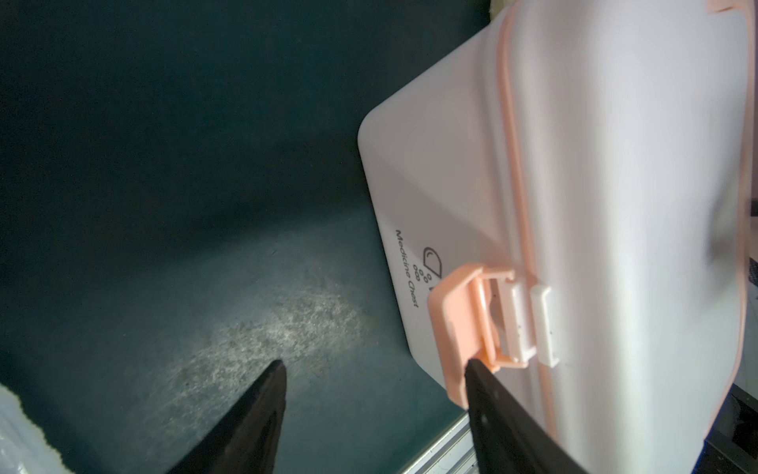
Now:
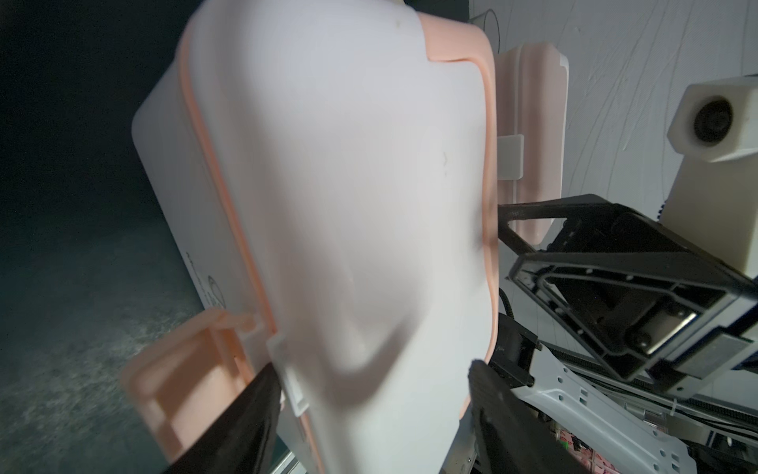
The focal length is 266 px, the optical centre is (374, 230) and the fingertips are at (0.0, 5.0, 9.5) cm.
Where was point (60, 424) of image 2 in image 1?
[233, 389]
